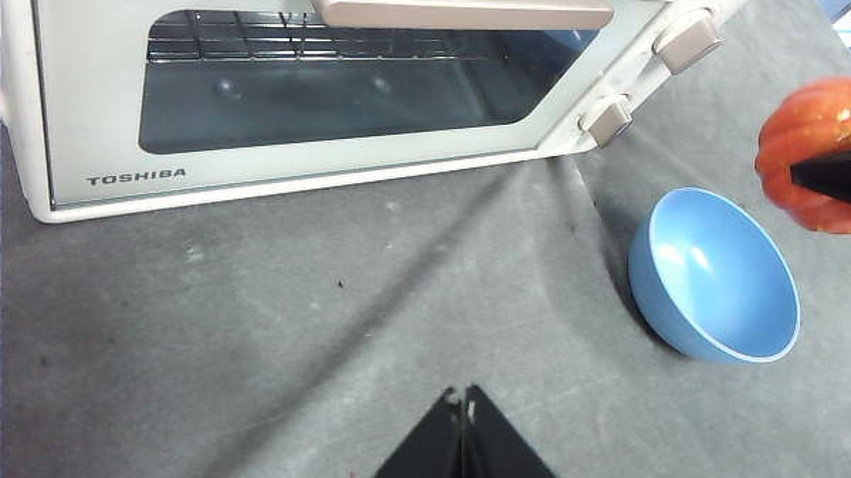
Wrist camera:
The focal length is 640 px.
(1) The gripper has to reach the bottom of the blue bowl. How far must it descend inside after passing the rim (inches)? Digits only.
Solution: 2.0
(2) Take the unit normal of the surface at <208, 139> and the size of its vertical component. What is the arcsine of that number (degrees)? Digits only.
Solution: 2
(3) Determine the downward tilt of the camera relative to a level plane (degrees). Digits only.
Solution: 52
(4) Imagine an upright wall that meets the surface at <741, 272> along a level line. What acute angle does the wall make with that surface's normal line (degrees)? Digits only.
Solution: 60
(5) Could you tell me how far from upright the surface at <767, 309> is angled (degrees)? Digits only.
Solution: 26
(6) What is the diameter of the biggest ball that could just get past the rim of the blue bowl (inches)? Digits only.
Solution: 5.2
